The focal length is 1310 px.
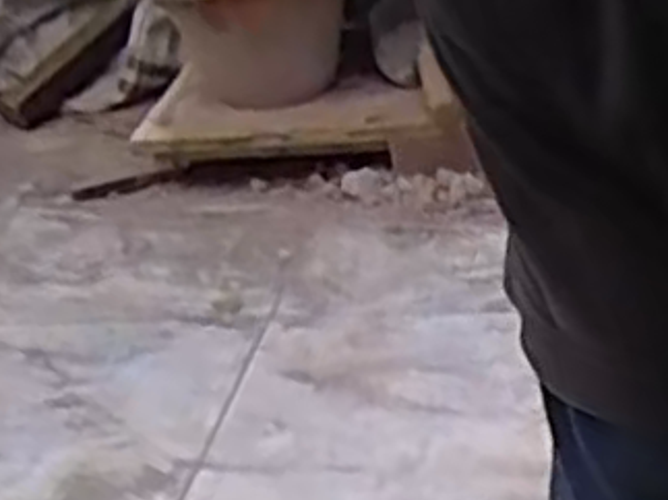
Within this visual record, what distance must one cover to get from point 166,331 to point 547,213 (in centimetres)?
107.5

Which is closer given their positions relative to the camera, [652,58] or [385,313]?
[652,58]

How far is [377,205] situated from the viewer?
5.074 ft

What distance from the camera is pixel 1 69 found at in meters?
1.99

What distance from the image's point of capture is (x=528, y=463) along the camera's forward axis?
1.05 metres

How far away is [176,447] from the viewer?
3.842ft

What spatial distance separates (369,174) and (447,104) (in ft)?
0.42

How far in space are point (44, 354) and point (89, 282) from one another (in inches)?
5.52

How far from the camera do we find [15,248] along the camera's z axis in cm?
158.5

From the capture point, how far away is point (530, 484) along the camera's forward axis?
1.03 m

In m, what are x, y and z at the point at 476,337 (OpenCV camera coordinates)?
(0.137, 0.084, 1.252)

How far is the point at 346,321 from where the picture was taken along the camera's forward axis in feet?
4.33

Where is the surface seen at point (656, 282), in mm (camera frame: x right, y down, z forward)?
(77, 7, 307)

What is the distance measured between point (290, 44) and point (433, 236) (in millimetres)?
360

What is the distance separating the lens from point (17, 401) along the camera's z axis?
129.2 cm

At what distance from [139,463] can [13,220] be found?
1.948 ft

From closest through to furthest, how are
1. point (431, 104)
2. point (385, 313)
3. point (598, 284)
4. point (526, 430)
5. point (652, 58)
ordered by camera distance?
point (652, 58) < point (598, 284) < point (526, 430) < point (385, 313) < point (431, 104)

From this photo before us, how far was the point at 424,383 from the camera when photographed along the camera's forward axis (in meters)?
1.19

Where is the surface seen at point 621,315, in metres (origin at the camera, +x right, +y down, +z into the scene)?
(0.073, 0.016, 0.328)

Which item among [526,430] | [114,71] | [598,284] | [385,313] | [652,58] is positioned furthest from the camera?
[114,71]

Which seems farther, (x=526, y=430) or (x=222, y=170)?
(x=222, y=170)

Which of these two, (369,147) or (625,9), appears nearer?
(625,9)

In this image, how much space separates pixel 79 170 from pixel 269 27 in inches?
12.86
